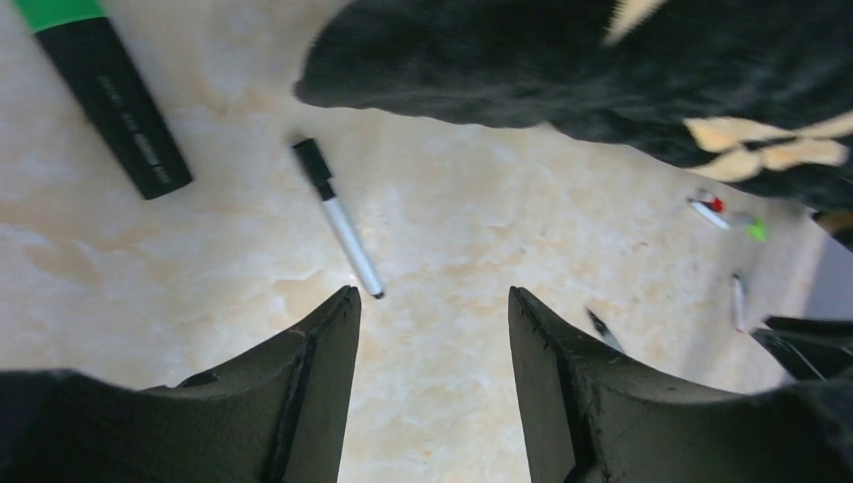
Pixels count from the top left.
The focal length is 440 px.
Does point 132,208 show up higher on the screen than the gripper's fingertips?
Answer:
Yes.
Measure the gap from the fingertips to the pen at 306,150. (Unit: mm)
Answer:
My estimate: 123 millimeters.
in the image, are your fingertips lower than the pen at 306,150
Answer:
Yes.
